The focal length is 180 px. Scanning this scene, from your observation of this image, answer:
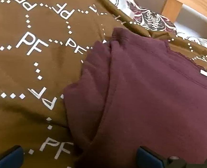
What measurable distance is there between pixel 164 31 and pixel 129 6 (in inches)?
4.29

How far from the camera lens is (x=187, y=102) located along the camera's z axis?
24.6 centimetres

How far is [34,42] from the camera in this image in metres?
0.207

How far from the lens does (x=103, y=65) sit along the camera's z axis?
0.803 feet

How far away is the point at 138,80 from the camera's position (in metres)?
0.244

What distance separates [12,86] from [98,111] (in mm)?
94

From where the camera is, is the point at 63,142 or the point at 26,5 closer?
the point at 63,142

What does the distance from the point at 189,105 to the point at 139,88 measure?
0.282 feet

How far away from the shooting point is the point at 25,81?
17.8 centimetres

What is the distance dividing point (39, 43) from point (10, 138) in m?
0.121

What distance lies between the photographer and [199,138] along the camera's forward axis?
8.28 inches

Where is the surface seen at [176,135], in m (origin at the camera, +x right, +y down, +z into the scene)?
(0.094, 0.062, 0.205)

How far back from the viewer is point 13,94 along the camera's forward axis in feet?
0.520

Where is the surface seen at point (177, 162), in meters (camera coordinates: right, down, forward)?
(0.043, 0.043, 0.087)

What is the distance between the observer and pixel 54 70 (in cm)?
20.8

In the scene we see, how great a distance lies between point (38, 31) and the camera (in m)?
0.217

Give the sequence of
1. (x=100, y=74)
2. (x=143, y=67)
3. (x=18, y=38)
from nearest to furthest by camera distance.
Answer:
1. (x=18, y=38)
2. (x=100, y=74)
3. (x=143, y=67)

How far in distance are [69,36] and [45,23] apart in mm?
44

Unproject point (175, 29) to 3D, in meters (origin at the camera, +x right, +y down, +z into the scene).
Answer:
(0.196, -0.150, 0.440)

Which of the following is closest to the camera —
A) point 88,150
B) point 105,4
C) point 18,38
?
point 88,150

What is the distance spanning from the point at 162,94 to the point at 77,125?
13.1 centimetres

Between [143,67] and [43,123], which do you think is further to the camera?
[143,67]
